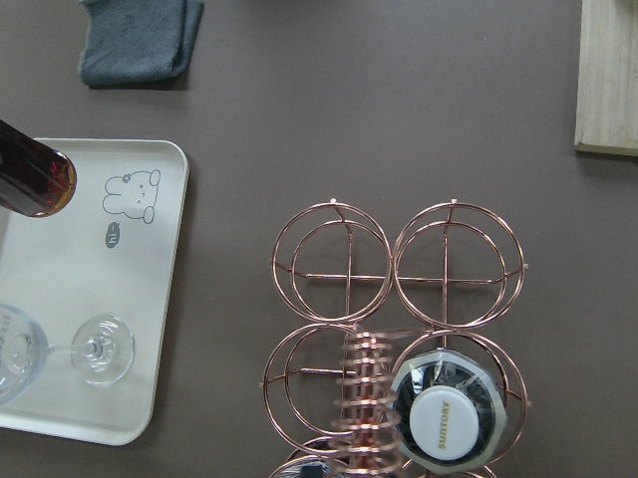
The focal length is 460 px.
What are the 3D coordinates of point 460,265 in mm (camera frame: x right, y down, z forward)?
(128, 22, 424)

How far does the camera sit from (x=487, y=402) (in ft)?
0.721

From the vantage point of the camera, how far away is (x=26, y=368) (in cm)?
33.0

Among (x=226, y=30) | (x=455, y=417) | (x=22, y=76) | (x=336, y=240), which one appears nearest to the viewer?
(x=455, y=417)

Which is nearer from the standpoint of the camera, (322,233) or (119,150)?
(322,233)

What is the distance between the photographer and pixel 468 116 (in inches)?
17.73

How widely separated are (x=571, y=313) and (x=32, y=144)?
1.532 feet

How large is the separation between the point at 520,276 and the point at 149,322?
354 millimetres

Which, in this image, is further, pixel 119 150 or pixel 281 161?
pixel 119 150

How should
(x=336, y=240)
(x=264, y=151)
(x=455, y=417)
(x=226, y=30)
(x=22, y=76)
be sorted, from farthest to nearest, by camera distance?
(x=22, y=76)
(x=226, y=30)
(x=264, y=151)
(x=336, y=240)
(x=455, y=417)

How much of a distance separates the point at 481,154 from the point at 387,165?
0.089 meters

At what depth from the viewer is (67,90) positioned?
1.766 ft

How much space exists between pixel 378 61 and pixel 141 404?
416 millimetres

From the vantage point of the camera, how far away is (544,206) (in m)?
0.421

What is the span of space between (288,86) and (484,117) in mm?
202

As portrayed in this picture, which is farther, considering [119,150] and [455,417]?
[119,150]

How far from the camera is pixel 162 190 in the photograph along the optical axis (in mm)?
489

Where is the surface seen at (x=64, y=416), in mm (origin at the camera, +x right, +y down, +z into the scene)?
(-252, 173, 457)

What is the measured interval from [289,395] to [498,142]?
307mm

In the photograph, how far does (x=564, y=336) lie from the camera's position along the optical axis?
397 mm

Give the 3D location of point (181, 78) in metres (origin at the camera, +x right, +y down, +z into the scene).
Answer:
(-0.153, -0.182, 0.515)

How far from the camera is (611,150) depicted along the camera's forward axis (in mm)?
415

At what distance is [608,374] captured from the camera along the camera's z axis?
15.17 inches
